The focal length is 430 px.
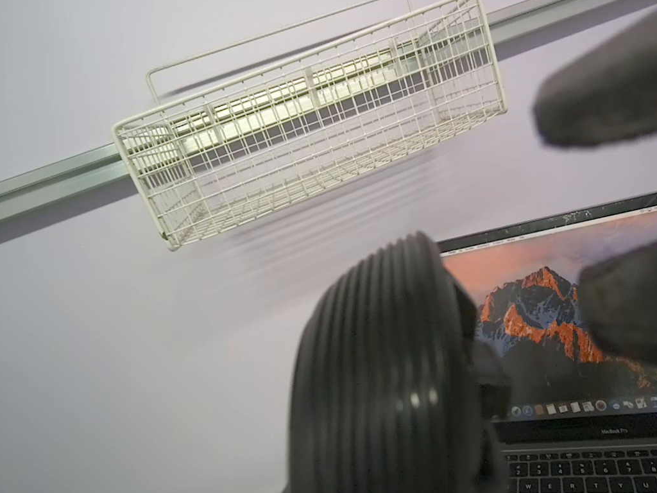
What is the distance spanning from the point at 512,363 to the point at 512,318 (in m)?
0.04

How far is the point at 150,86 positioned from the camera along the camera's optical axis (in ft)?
1.36

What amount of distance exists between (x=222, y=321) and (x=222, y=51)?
10.23 inches

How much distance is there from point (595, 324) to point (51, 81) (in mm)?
497

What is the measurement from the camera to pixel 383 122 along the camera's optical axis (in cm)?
46.3

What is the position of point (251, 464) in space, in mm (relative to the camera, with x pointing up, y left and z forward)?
(-241, 87, 528)

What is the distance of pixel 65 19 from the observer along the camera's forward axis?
1.396 feet

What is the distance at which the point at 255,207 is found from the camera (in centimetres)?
45.7

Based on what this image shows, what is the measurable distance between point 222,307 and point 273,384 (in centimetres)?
10.4

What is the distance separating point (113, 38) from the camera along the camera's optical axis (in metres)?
0.43

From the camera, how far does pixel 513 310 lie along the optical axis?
0.42 meters

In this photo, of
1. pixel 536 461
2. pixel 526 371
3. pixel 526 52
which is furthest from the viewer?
pixel 526 52

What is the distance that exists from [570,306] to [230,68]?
0.40 m

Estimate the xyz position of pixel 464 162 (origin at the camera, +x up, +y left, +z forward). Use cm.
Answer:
(9.1, -16.0, 48.8)

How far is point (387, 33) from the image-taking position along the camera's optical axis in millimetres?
438

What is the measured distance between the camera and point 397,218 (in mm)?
494

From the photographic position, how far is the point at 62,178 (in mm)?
435

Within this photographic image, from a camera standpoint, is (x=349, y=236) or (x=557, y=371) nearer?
(x=557, y=371)

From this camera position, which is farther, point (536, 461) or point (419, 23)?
point (419, 23)

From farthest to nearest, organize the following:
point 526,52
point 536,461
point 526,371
point 526,52, point 526,371, point 536,461

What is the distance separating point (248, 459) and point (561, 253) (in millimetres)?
414

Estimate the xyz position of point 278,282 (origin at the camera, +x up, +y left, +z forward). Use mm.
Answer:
(-38, 52, 495)
